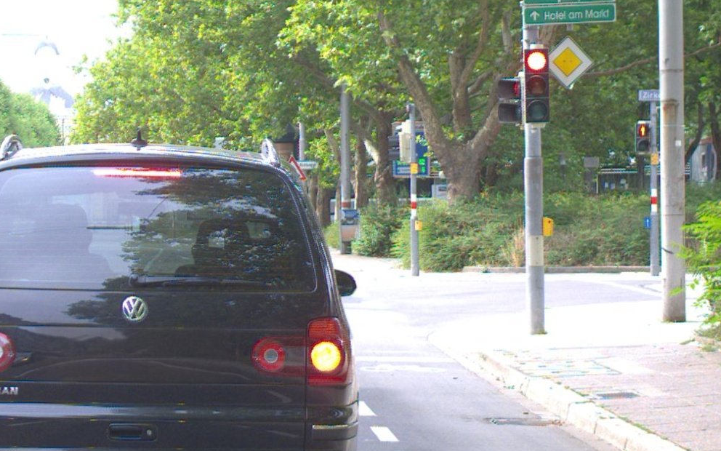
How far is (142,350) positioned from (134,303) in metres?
0.18

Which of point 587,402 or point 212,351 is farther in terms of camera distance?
point 587,402

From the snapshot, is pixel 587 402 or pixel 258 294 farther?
pixel 587 402

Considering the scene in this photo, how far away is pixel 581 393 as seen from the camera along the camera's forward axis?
18.9 metres

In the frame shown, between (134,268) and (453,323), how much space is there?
21.7 meters

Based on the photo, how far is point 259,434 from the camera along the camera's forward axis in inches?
356

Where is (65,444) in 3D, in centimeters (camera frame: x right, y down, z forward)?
(-107, 79, 898)

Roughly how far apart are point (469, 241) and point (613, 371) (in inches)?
1215

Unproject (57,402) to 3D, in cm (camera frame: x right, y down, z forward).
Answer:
(-111, 64, 904)

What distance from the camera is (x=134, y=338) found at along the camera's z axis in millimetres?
9053

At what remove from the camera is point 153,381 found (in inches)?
354

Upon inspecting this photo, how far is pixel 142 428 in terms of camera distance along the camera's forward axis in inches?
354

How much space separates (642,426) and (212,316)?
7858 mm

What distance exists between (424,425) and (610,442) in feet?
4.89

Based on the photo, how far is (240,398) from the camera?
9.04 meters

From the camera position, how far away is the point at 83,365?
9033 mm

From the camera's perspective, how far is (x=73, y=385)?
29.9ft

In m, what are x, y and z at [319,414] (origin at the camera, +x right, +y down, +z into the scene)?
(-0.15, 0.68, 9.06)

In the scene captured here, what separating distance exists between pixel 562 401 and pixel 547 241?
3122 cm

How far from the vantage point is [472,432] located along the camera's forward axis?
17024 mm
